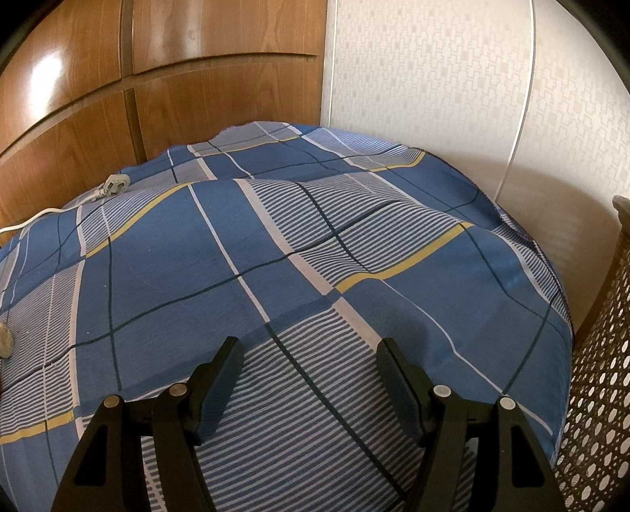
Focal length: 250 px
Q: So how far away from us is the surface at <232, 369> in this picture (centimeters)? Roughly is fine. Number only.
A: 9
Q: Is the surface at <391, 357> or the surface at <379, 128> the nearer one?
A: surface at <391, 357>
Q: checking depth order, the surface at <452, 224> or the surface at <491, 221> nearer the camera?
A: surface at <452, 224>
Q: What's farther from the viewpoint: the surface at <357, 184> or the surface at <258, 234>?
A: surface at <357, 184>
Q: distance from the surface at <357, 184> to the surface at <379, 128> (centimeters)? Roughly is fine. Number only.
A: 24
